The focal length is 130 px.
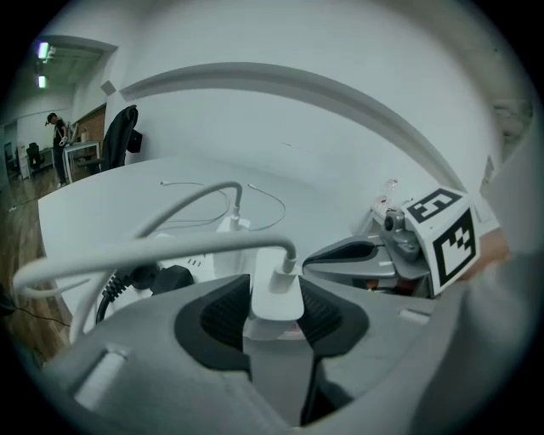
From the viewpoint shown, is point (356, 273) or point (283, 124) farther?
point (283, 124)

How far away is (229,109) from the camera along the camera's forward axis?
866mm

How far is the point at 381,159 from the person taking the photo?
803mm

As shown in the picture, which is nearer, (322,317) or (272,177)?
(322,317)

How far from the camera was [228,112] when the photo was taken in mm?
881

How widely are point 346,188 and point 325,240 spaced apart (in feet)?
2.769

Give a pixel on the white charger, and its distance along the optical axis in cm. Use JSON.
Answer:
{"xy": [276, 285], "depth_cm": 7.7}

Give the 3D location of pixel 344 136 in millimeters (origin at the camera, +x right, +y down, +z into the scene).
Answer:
(555, -601, 807)

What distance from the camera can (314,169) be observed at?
960 mm

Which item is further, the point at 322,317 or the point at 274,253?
the point at 274,253

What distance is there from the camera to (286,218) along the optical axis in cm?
37.4

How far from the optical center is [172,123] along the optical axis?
97.5 centimetres

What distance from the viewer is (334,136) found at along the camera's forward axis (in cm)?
82.5

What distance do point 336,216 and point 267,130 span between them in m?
0.836

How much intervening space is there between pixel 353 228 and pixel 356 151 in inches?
26.99

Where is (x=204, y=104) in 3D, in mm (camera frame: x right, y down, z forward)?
(-609, -1012, 864)

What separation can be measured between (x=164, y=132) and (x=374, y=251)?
187.0 cm

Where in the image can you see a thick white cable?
(128, 256)

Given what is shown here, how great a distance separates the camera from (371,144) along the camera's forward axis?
2.563 ft
